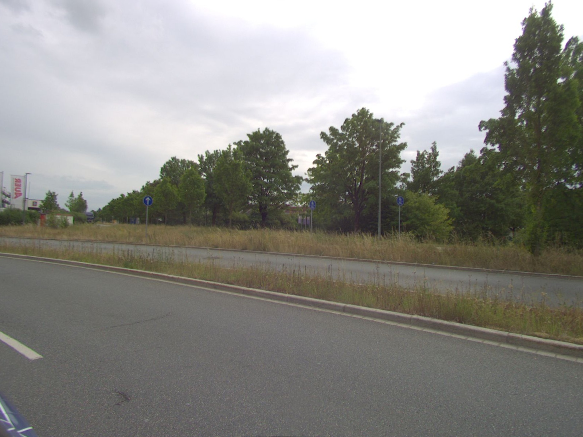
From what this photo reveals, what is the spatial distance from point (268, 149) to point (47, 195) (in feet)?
124

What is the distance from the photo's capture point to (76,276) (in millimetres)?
9181

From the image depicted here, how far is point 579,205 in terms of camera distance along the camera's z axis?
16.1m

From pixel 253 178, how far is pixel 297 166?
527 cm

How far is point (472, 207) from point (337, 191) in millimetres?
20948

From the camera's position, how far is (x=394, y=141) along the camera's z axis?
91.2ft

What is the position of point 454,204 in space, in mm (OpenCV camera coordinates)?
(17478, -1525, 39376)

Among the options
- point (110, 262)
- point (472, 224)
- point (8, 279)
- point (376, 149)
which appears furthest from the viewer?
point (472, 224)

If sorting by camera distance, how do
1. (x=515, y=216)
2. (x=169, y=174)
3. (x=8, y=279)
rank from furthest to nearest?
(x=169, y=174) > (x=515, y=216) > (x=8, y=279)

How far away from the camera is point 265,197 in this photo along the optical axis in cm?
3644

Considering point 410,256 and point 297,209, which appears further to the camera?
point 297,209

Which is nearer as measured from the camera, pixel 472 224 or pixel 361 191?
pixel 361 191

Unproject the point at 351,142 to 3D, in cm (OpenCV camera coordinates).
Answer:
(461, -559, 2775)

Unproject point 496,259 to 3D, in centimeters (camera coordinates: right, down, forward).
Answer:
(615, 118, 1103)

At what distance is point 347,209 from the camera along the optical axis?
2796 cm

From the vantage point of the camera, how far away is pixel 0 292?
23.9 feet

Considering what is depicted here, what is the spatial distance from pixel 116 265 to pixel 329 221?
72.5 feet

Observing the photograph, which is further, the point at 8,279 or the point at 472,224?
the point at 472,224

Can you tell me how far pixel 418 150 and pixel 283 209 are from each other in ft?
56.2

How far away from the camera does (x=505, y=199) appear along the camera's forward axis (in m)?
44.3

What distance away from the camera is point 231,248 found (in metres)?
17.5

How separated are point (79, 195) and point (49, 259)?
65.0 meters

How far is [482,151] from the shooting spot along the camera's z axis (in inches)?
697
